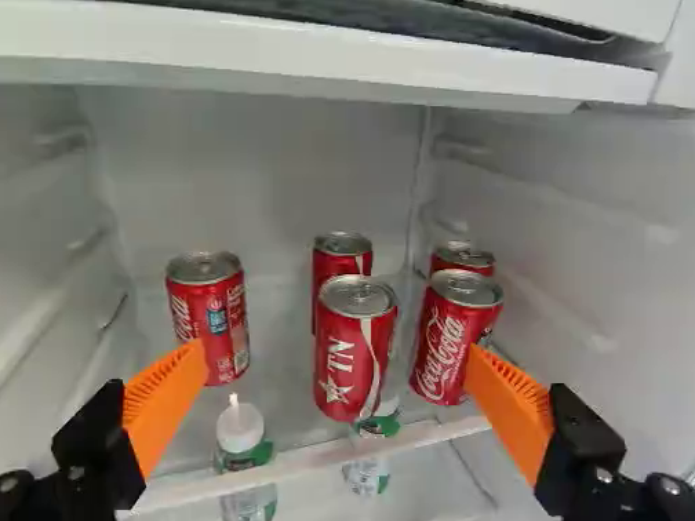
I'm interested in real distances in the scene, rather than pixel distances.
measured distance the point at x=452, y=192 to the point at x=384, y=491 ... 0.362 m.
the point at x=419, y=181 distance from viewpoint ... 0.445 m.
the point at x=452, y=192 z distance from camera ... 0.396 m.
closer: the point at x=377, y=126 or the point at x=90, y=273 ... The point at x=90, y=273.
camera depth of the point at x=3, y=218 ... 0.194 m.
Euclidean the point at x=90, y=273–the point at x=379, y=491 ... 0.379 m.
